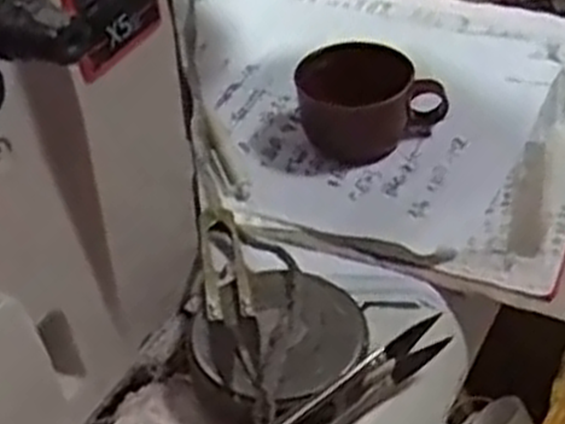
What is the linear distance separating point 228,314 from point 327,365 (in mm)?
51

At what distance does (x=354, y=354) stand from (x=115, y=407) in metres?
0.107

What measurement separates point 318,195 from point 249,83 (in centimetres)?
12.4

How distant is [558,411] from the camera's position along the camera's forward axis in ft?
2.281

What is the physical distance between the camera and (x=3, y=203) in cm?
33.6

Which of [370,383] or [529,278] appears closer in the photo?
[370,383]

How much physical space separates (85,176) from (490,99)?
29.3 centimetres

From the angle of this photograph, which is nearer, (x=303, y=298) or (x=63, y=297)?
(x=63, y=297)

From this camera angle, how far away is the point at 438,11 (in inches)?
26.64

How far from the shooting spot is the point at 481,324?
46.9cm

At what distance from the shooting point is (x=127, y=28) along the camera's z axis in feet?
1.145

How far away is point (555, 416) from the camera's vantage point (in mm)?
695

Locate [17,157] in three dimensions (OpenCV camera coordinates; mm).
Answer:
(-92, -19, 336)

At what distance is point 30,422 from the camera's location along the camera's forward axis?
0.336 meters

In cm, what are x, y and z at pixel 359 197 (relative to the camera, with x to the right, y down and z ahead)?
(4.1, -0.8, 51.4)

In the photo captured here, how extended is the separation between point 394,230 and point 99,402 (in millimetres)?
169

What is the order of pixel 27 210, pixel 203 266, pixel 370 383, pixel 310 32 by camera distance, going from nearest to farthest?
pixel 27 210
pixel 370 383
pixel 203 266
pixel 310 32

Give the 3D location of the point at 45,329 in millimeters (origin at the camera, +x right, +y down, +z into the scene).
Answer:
(-93, 46, 380)

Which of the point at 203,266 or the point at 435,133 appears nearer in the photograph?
the point at 203,266

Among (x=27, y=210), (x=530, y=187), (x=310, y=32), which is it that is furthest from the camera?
(x=310, y=32)

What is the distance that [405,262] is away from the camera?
1.541ft

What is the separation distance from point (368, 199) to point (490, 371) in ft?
1.691

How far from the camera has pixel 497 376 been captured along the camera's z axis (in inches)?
38.07
